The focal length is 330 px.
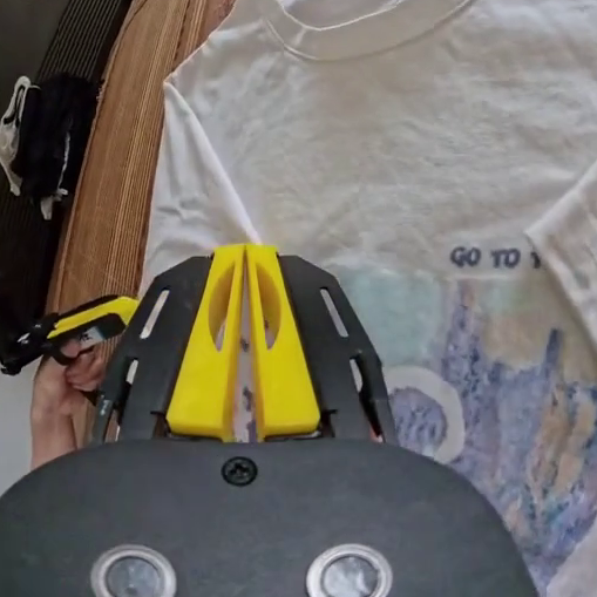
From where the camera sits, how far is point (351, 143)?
6.38 inches

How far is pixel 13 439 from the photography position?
1.095 meters

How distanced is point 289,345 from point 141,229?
0.337 meters

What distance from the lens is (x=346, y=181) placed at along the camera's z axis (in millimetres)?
165

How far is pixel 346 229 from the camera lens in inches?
6.53

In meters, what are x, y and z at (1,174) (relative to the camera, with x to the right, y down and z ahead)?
(-1.015, -0.364, 0.777)

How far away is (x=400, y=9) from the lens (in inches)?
5.17

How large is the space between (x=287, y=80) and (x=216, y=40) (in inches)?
5.09

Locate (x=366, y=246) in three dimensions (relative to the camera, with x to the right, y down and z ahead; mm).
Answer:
(33, -24, 158)

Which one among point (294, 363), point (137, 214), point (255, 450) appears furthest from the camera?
point (137, 214)

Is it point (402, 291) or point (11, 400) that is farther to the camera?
point (11, 400)

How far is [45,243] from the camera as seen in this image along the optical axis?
0.942m

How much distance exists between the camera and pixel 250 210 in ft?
0.713

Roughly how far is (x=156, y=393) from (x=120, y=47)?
2.913 feet

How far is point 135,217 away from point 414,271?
0.349 m

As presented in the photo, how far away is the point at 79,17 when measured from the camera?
2.418 ft

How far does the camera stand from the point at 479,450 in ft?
0.399

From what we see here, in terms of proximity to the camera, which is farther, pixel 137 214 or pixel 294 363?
pixel 137 214

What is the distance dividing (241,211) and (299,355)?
16.6 centimetres

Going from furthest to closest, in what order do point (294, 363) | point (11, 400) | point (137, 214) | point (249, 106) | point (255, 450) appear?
point (11, 400) > point (137, 214) > point (249, 106) > point (294, 363) > point (255, 450)

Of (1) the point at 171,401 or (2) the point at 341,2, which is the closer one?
(1) the point at 171,401

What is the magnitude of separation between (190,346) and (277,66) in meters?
0.213

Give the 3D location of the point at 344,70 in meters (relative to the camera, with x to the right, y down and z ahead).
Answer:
(0.031, -0.127, 0.161)
